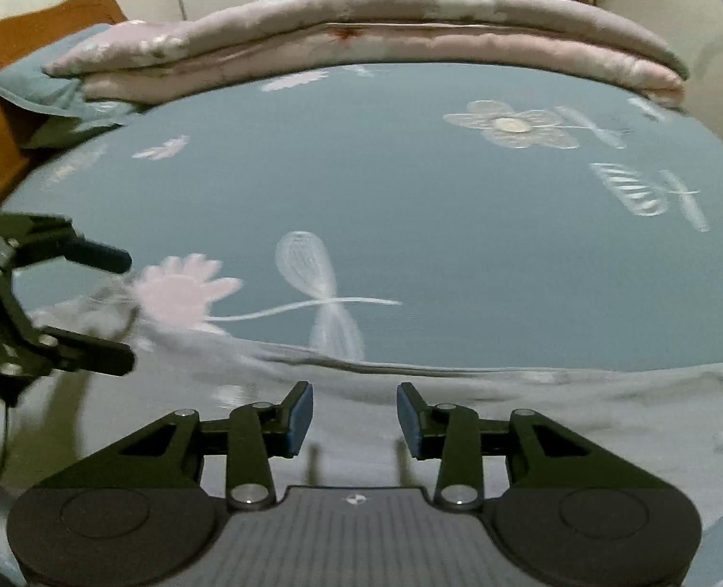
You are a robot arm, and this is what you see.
Which has the lower depth value, the point at (456, 143) or the point at (424, 263)?
the point at (424, 263)
Which has the lower depth value, the point at (543, 84) or the point at (405, 247)?
the point at (405, 247)
Which has the lower depth value, the point at (429, 82) or the point at (132, 57)?
the point at (429, 82)
Estimate depth: the point at (324, 478).
roughly 6.4 inches
How far is it from the point at (429, 82) over to the point at (132, 57)?
roughly 29.5 inches
